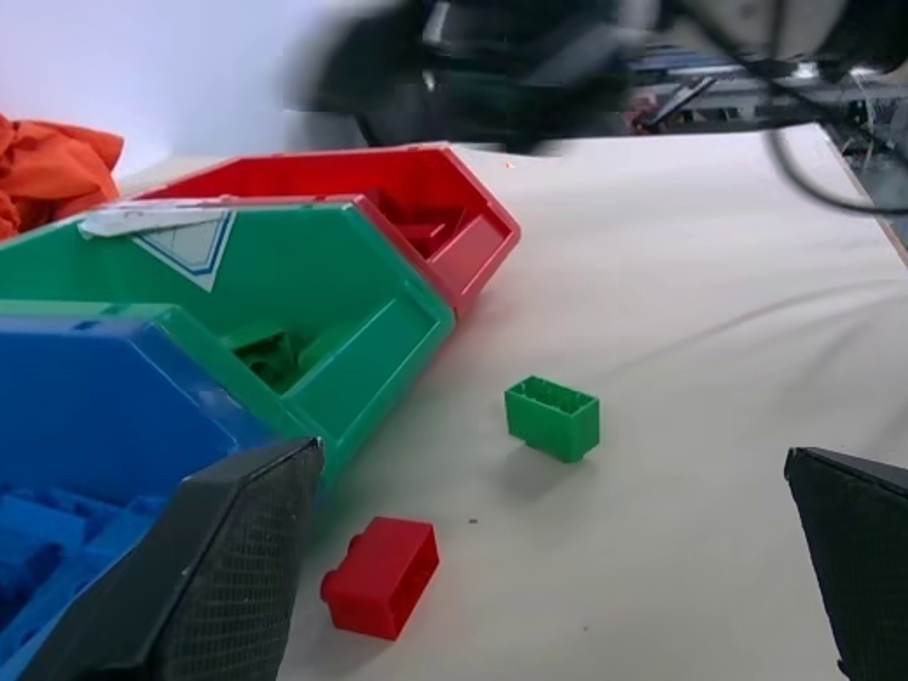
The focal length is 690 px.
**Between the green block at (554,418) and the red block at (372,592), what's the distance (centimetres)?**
approx 9.5 centimetres

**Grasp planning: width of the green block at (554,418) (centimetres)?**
2.5 centimetres

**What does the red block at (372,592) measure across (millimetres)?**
My estimate is 24 millimetres.

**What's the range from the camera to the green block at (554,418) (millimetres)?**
I'd say 248 millimetres.

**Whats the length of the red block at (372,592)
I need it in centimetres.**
Best guess, 3.5 centimetres.

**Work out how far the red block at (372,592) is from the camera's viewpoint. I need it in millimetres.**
Around 185 millimetres.

